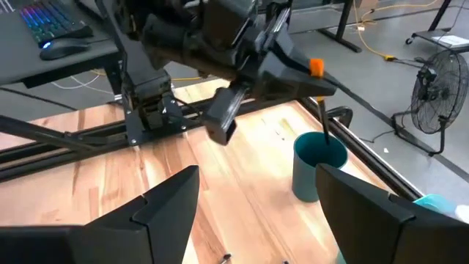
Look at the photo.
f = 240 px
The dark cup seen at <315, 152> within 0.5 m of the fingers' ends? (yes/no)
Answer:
Yes.
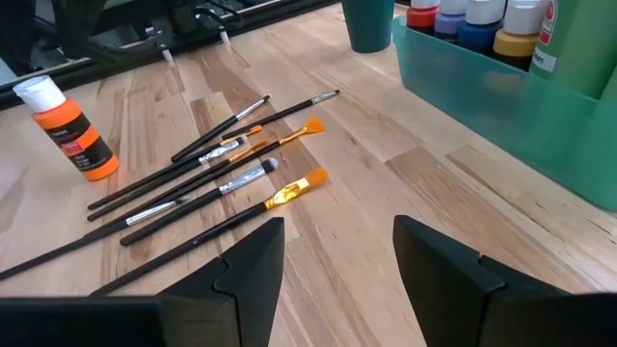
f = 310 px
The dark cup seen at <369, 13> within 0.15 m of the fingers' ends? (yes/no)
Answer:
No.
